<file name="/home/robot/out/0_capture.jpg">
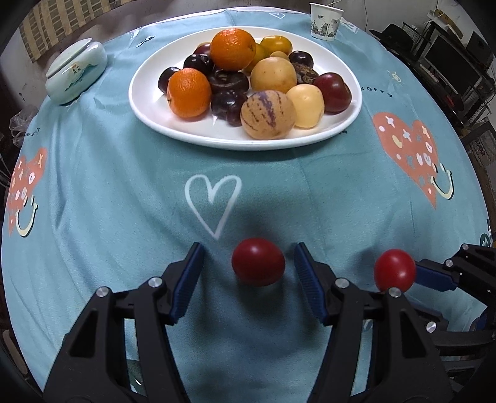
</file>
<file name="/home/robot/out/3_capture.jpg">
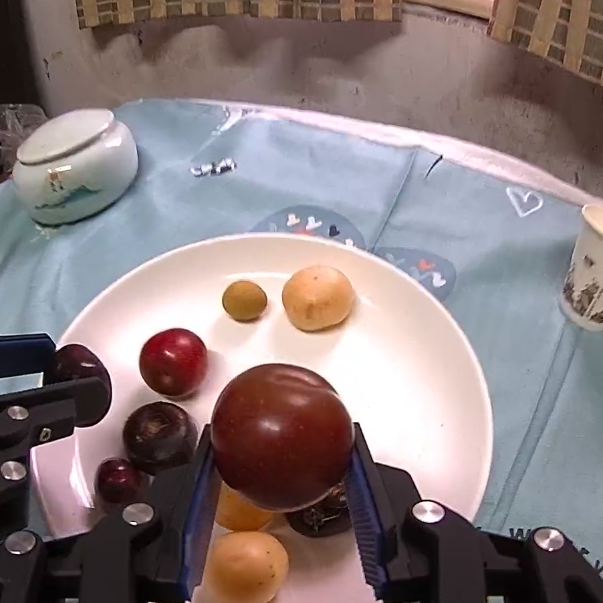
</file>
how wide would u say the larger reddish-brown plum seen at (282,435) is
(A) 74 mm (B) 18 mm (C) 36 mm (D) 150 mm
C
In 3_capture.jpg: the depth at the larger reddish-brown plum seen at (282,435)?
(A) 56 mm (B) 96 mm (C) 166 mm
B
